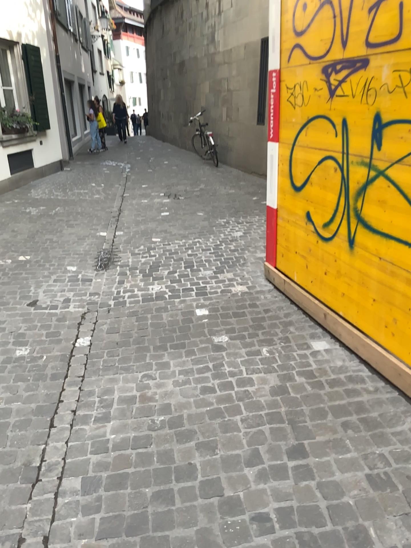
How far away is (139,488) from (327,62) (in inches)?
95.9

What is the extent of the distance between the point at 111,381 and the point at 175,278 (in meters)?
1.54

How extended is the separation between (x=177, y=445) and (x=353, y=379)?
3.40 ft

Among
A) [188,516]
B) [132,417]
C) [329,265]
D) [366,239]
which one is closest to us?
[188,516]

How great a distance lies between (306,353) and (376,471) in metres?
0.94

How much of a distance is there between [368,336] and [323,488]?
105 cm

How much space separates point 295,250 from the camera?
341 centimetres

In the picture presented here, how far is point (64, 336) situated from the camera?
312 cm

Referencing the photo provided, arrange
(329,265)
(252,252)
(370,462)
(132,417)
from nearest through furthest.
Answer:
1. (370,462)
2. (132,417)
3. (329,265)
4. (252,252)

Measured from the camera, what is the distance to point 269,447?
2061 mm

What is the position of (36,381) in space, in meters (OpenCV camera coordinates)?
(-0.98, 0.66, 2.64)

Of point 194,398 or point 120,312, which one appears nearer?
point 194,398

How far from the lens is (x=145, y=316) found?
338cm

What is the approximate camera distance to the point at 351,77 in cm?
243

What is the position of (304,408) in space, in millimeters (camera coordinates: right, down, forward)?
(502, 711, 2291)

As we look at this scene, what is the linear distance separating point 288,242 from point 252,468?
1912 millimetres

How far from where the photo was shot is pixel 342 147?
2588 millimetres

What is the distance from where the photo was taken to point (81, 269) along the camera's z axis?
4.32m

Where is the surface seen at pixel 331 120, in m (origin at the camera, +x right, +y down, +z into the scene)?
(0.74, -0.86, 2.65)

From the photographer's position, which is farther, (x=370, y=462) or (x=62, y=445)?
(x=62, y=445)

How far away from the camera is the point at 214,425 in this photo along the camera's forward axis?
222 centimetres

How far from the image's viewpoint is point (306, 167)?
10.0 feet

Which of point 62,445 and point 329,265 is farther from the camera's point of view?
point 329,265
